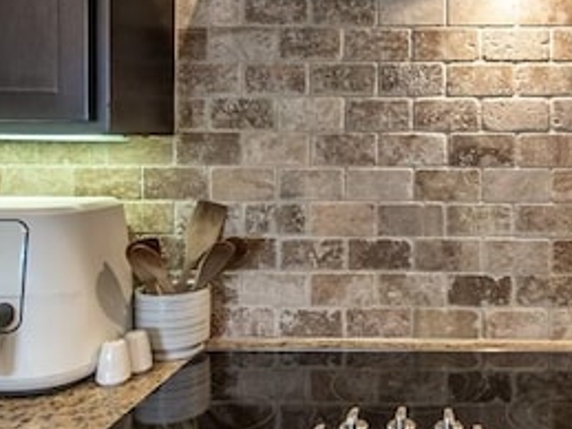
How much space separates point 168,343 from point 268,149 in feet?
1.52

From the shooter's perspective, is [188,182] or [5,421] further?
[188,182]

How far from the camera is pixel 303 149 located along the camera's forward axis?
66.4 inches

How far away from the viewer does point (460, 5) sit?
5.21 ft

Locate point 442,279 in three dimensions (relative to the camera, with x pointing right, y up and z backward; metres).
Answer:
(0.35, -0.14, -1.64)

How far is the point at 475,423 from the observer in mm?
1217

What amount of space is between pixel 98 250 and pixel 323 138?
524 millimetres

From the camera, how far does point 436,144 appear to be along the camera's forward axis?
5.33 ft

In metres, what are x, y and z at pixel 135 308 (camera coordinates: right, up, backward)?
(-0.29, -0.19, -1.61)

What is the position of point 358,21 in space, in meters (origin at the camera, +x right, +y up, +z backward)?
(0.16, 0.43, -1.64)

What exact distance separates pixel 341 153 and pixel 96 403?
2.29 feet

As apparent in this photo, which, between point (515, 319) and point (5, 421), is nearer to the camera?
point (5, 421)

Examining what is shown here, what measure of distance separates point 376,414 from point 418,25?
0.83 metres

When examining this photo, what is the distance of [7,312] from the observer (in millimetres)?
1368

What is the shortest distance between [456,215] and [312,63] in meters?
0.46

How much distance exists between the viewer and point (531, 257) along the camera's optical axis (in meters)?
1.60

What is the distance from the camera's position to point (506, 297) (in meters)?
1.62

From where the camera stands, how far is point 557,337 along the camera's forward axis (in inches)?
62.8

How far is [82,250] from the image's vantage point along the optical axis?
56.9 inches

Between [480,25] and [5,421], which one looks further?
[480,25]

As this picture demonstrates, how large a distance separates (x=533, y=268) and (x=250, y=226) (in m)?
0.64
